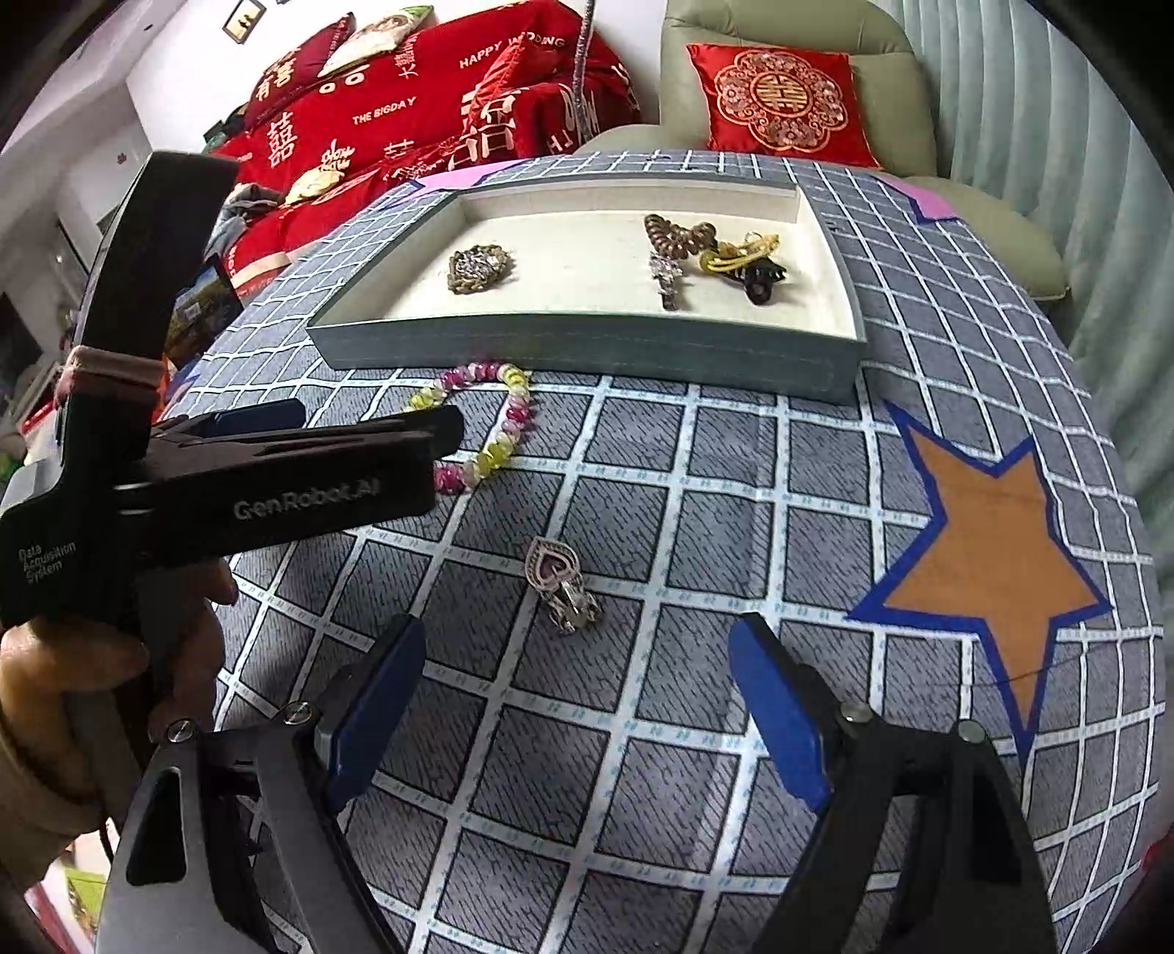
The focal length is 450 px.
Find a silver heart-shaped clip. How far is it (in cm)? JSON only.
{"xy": [562, 584], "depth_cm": 14.3}
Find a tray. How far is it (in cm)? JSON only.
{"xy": [588, 353], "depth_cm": 18.9}
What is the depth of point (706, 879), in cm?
8.9
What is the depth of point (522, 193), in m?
0.314
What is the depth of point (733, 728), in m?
0.113
